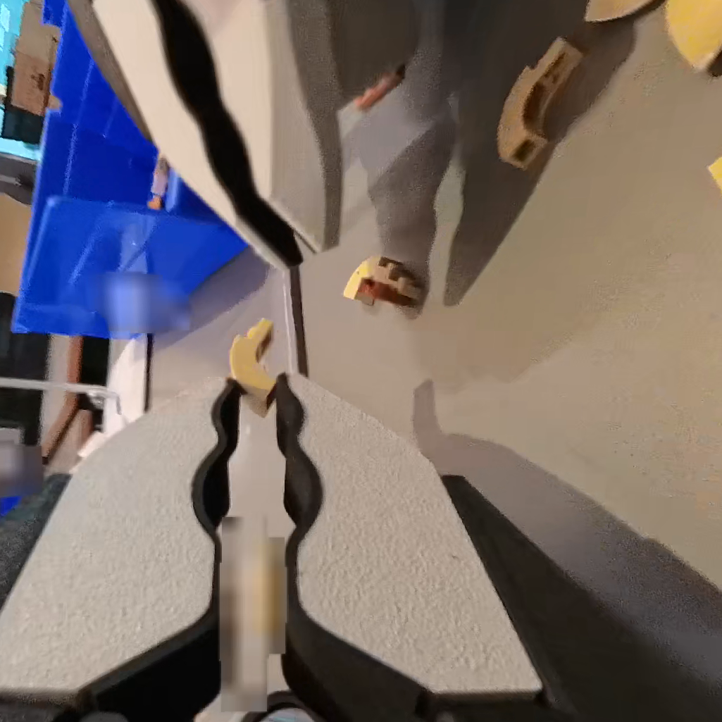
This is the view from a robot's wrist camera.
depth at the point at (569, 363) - 13.8 cm
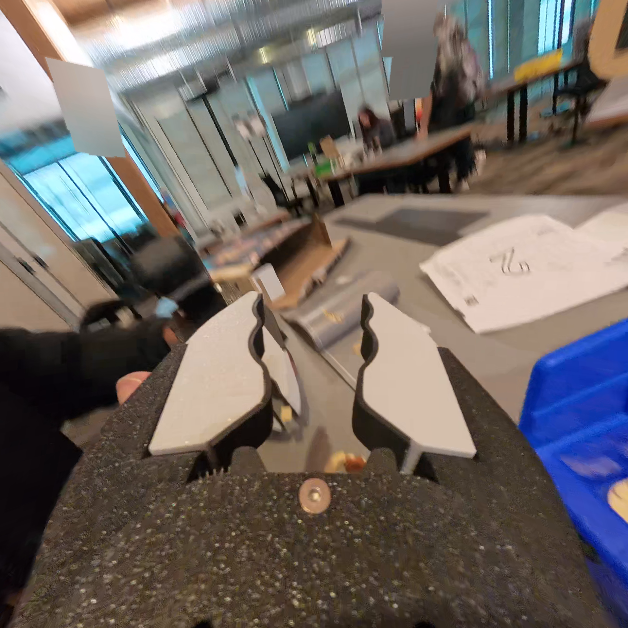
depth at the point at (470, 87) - 241.7 cm
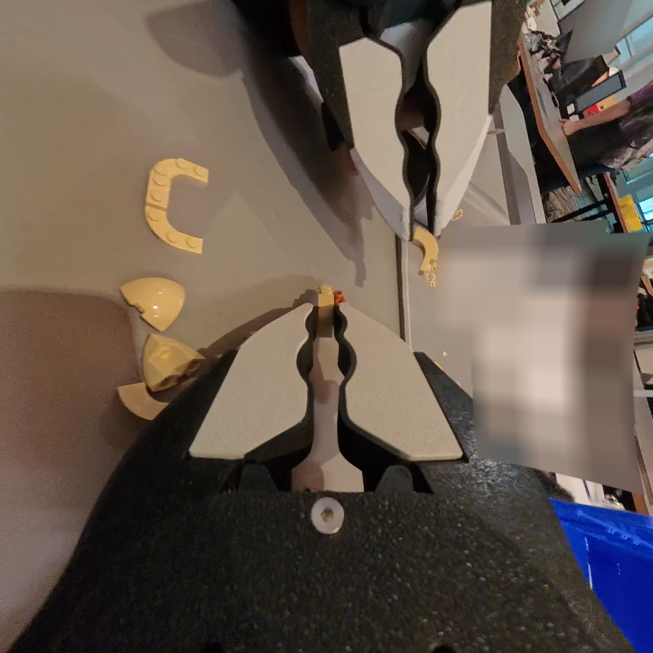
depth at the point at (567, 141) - 232.3 cm
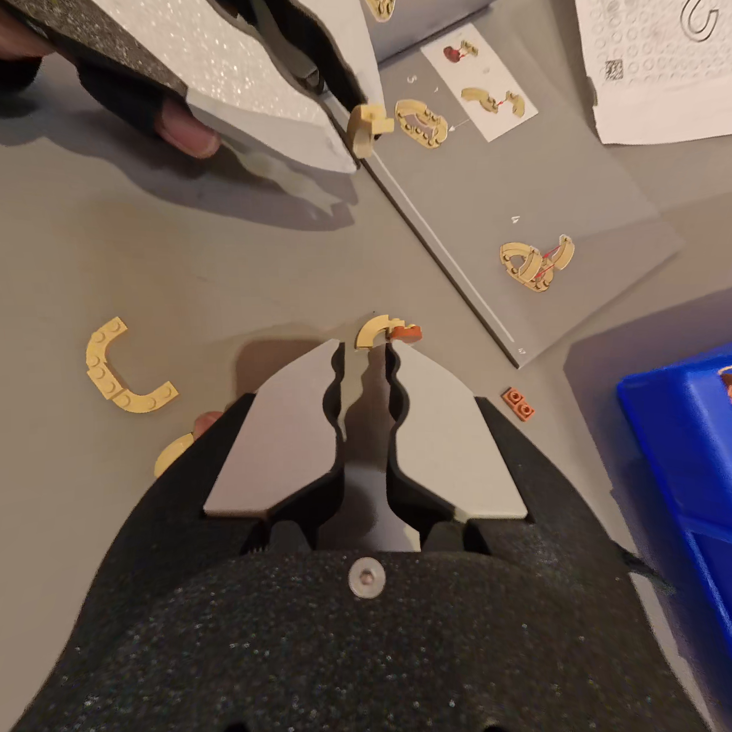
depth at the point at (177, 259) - 15.5 cm
